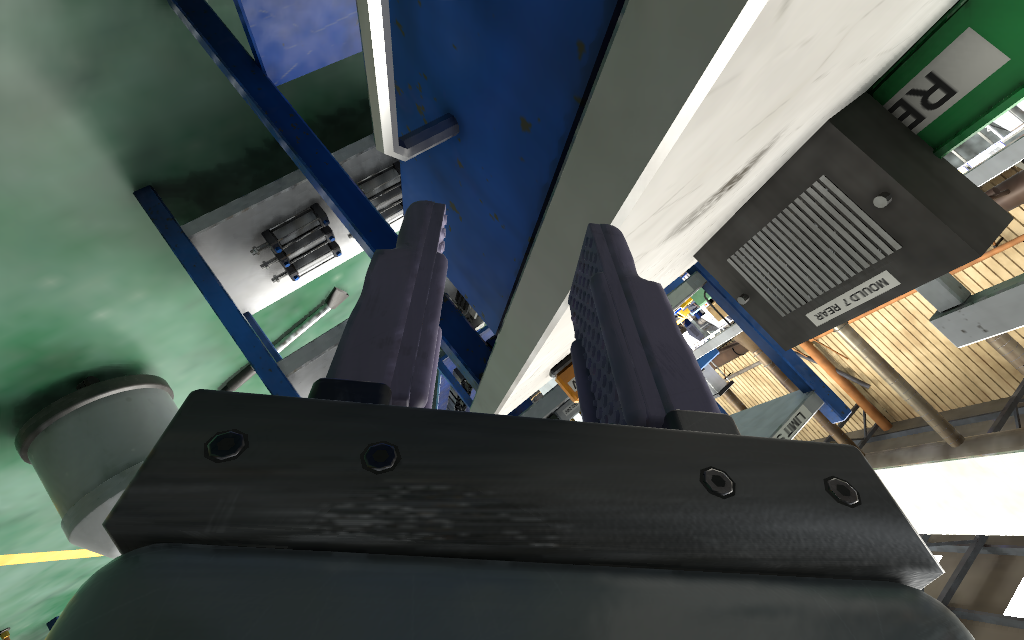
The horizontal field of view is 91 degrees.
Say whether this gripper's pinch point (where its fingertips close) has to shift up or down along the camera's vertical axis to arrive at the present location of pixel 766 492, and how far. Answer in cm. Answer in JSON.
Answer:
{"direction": "down", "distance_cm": 4.3}

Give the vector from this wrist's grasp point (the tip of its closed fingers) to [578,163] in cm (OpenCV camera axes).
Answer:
(2.6, -3.9, 3.8)

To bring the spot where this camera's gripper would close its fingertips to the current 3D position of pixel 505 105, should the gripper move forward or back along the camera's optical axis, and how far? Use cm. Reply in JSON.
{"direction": "forward", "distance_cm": 7.4}

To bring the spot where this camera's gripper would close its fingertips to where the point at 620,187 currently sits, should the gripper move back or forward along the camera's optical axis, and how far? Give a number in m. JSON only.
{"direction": "forward", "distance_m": 0.027}

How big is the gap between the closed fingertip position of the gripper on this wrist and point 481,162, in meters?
0.139

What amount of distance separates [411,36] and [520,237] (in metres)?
0.117

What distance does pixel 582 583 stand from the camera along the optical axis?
5.2 cm

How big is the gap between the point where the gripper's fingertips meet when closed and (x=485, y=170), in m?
0.138

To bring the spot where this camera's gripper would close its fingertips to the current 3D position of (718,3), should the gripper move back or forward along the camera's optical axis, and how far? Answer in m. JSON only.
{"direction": "back", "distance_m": 0.035}

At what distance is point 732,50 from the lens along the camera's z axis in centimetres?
12.4

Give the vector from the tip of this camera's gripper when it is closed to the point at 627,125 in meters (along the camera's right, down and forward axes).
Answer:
(0.037, -0.042, 0.008)

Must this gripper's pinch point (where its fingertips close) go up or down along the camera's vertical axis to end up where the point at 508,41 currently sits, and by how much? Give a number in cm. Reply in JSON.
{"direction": "up", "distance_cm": 9.2}

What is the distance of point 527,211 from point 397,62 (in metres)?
0.117

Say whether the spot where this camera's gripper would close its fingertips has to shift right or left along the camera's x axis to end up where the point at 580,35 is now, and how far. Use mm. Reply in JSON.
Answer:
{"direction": "right", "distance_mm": 24}

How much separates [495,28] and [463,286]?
0.758 ft

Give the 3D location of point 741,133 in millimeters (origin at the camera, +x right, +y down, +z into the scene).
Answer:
(97, -78, 210)

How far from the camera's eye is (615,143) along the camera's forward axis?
0.555 feet

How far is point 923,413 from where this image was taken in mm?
9451

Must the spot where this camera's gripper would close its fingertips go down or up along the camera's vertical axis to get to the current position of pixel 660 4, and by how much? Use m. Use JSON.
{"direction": "up", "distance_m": 0.061}

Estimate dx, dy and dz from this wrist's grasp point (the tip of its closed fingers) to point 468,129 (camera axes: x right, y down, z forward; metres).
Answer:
(-0.023, -0.080, 0.112)
